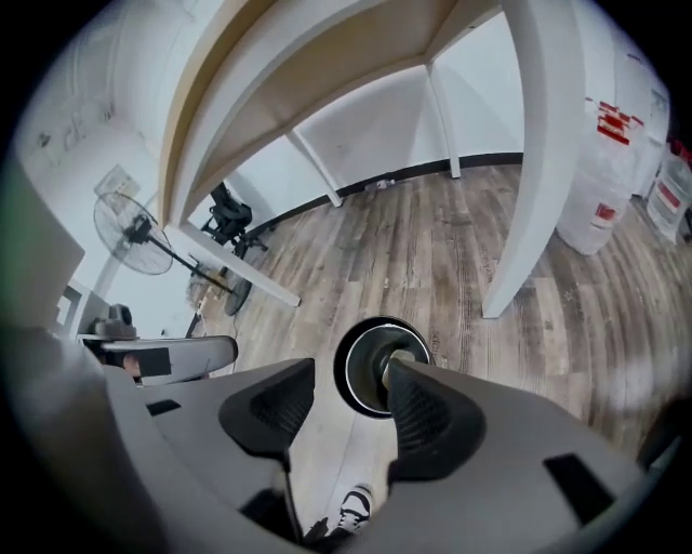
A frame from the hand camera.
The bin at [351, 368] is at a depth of 38.2 cm.
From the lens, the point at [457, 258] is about 62.4 cm away.
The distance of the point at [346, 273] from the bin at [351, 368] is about 57.3 cm.
